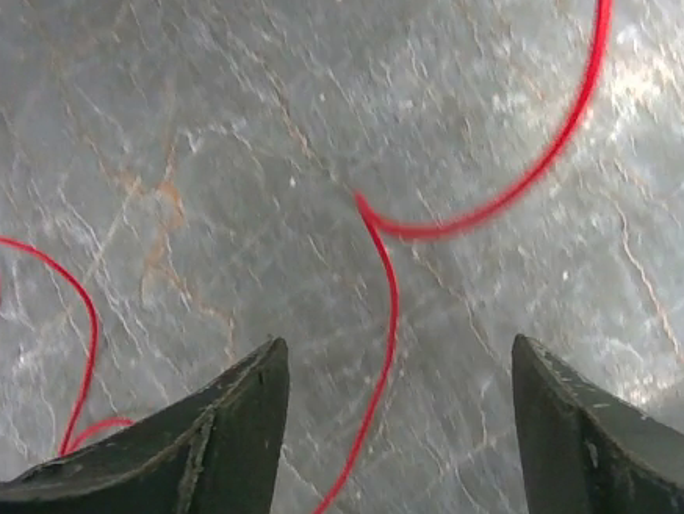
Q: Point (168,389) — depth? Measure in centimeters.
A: The range from the camera to point (168,389) is 21.6 cm.
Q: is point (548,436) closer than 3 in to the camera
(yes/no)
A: no
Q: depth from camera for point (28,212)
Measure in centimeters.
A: Looking through the camera, point (28,212) is about 23.8 cm away.
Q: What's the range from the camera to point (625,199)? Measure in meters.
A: Point (625,199) is at a depth of 0.173 m.
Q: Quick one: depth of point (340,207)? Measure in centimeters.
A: Seen from the camera, point (340,207) lies at a depth of 20.1 cm.
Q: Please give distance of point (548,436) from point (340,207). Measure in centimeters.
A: Measured point to point, point (548,436) and point (340,207) are 10.9 cm apart.
